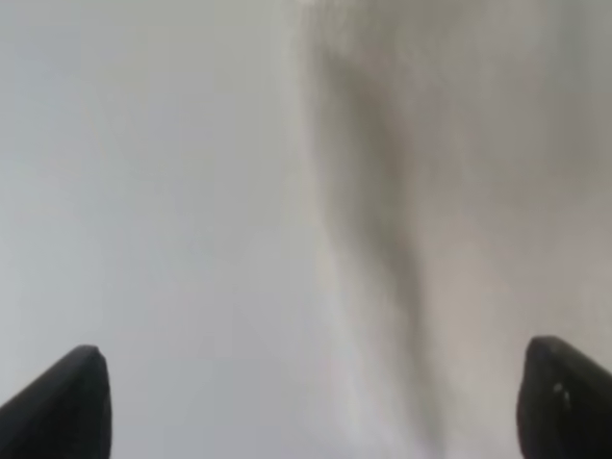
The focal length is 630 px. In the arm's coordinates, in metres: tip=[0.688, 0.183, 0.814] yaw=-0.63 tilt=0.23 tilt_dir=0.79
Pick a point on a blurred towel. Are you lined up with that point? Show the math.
Blurred towel: pixel (448, 221)
Going straight down, the gripper lands at: (289, 271)
Offset right in the picture ≈ 0.048 m
Offset up in the picture ≈ 0.016 m
Picture right, in the arm's axes = (cos(yaw), sin(yaw)) = (cos(-0.63), sin(-0.63)) = (0.808, -0.589)
Picture up, in the arm's axes = (-sin(yaw), cos(yaw)) = (0.589, 0.808)
Move = offset right × picture right + offset up × picture up = 0.048 × (0.808, -0.589) + 0.016 × (0.589, 0.808) = (0.048, -0.015) m
New position = tip + move = (0.688, 0.183) + (0.048, -0.015) = (0.736, 0.168) m
Length of the move = √(0.048² + (-0.015)²) = 0.050 m
Lined up (within 0.02 m)? 0.050 ≥ 0.02, so no
